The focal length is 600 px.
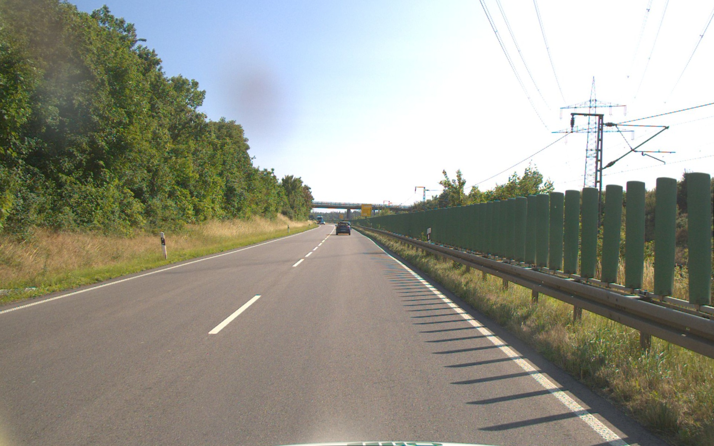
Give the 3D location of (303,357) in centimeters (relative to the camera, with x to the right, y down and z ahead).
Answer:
(-68, 150, 684)

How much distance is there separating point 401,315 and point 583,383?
4281 millimetres

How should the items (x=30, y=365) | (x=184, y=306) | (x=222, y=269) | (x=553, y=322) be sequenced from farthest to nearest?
(x=222, y=269) → (x=184, y=306) → (x=553, y=322) → (x=30, y=365)

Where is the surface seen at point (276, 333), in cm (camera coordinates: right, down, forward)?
(-116, 147, 808)

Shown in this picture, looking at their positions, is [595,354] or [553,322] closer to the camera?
[595,354]

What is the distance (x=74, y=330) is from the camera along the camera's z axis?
8.26 metres

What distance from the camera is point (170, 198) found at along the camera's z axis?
36862 mm

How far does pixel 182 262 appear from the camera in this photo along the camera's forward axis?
21.2 meters

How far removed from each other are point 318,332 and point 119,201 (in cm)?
2034

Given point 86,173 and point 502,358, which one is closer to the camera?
point 502,358

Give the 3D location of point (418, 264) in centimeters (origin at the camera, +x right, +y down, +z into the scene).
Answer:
(193, 148, 2078)

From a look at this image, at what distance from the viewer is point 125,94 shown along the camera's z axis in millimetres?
24470

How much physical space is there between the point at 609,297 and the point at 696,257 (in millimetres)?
1343

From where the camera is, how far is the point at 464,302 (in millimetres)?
11446

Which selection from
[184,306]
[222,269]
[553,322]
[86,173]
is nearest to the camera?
[553,322]

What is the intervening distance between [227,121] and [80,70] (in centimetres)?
3867

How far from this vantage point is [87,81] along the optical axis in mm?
20314

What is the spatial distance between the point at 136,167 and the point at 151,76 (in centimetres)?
472

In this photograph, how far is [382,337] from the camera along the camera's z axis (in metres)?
7.91

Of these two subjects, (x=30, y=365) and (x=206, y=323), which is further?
(x=206, y=323)

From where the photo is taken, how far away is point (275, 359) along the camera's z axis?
658 cm

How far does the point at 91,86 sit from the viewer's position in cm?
2020

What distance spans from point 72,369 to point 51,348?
3.99 feet
